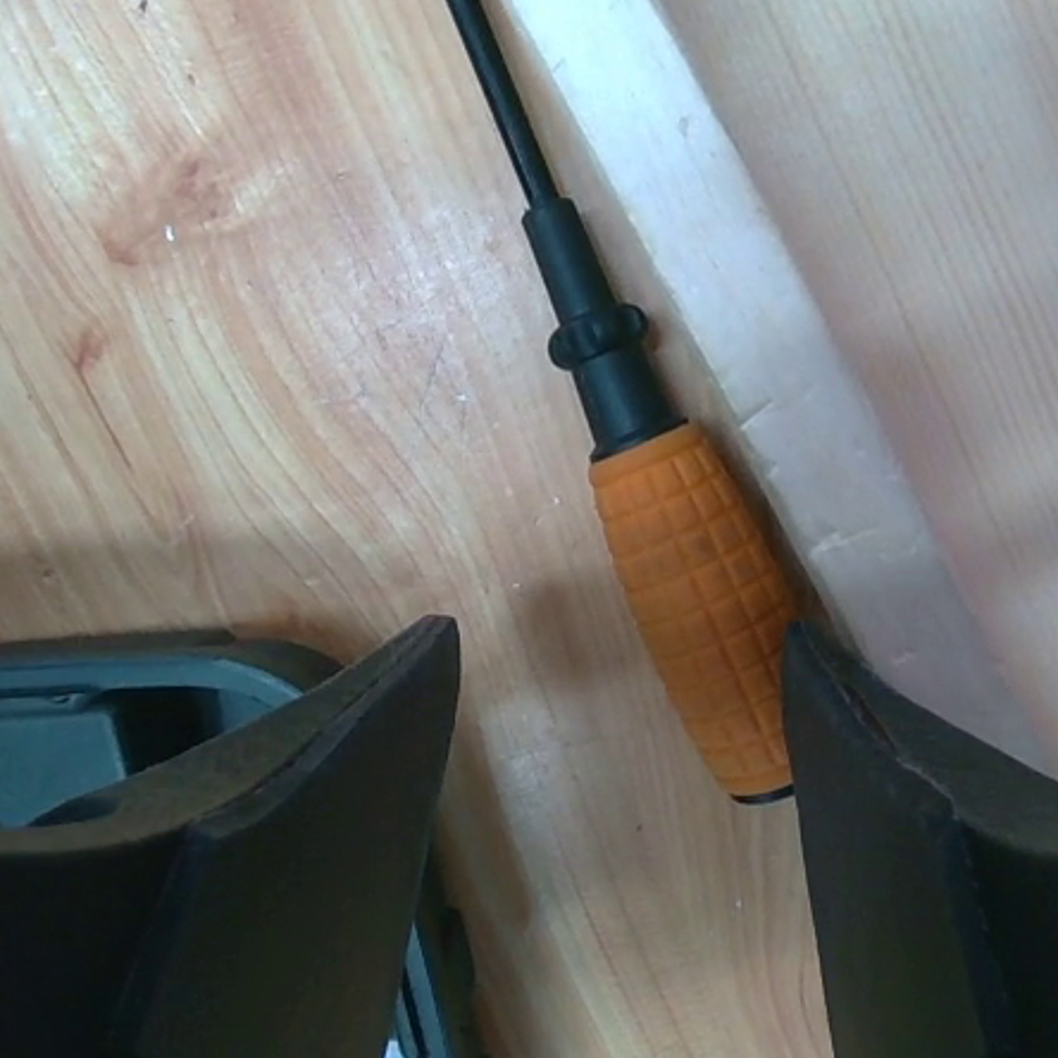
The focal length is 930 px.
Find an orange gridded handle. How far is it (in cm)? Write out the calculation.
Location: (708, 596)
Opposite edges: (646, 645), (787, 581)
Size in the image = √((787 - 646)² + (645 - 581)²) = 155 px
Actual size ≈ 2.6 cm
Distance from the camera = focal length · actual size / size in the image = 930 · 2.6 / 155 = 15.6 cm
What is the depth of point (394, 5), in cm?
15.8
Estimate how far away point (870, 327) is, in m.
0.161
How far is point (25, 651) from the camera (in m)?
0.159
